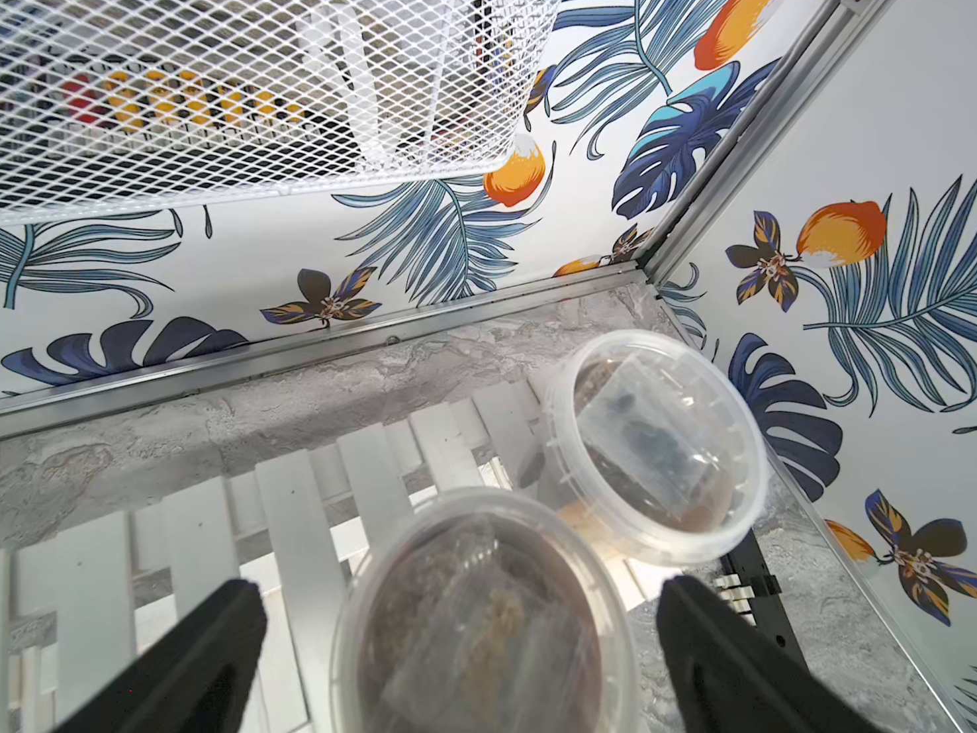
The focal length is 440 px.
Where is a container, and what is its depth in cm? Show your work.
Pixel: (654, 451)
Edge pixels: (543, 420), (767, 476)
Apparent size = √((767 − 543)² + (476 − 420)²) = 231 px
Physical size ≈ 6.6 cm
Distance from the camera = focal length × physical size / apparent size = 440 × 6.6 / 231 = 12.6 cm
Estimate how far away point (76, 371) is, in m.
0.440
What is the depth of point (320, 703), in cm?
13.9
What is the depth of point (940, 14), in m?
0.401
